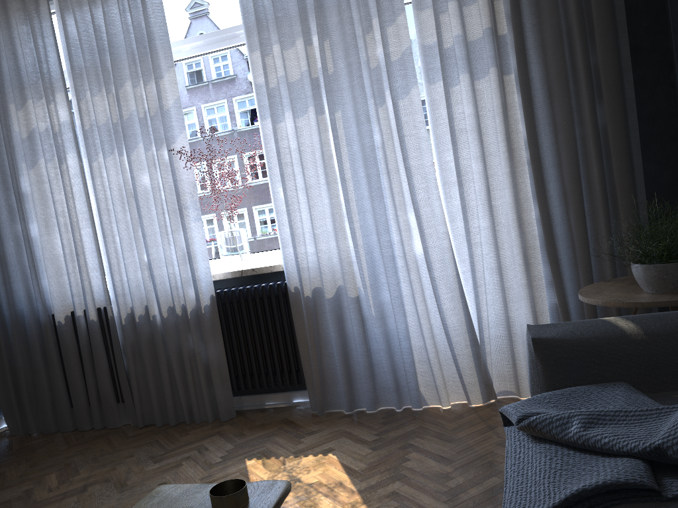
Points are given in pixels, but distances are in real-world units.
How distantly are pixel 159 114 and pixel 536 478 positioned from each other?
8.98ft

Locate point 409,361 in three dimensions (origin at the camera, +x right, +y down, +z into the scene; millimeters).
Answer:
(362, 504, 3015)

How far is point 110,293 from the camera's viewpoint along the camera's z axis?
3457 millimetres

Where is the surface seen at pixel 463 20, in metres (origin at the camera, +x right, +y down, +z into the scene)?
(0.59, -1.16, 2.80)

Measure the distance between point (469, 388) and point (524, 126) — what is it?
4.32ft

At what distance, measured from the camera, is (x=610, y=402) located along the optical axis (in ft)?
5.06

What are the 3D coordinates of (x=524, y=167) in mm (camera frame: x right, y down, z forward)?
(885, -461, 2807)

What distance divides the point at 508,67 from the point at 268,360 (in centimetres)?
197

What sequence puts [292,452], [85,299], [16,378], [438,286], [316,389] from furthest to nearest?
[16,378], [85,299], [316,389], [438,286], [292,452]

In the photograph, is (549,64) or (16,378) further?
(16,378)

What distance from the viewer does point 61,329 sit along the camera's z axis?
3.56 meters

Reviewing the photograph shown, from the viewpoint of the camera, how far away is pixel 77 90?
331 centimetres

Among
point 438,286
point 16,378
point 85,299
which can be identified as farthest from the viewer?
point 16,378

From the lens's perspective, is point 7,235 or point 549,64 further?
point 7,235

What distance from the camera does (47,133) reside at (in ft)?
11.3

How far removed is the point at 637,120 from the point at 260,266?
2.09m

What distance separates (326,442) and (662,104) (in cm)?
229

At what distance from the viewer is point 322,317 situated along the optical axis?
3.18m

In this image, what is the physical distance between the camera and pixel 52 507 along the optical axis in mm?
2563

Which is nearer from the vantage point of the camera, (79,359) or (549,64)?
(549,64)

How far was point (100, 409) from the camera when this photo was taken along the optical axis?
11.8ft

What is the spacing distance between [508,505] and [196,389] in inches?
93.3

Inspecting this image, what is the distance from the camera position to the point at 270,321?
3.27m
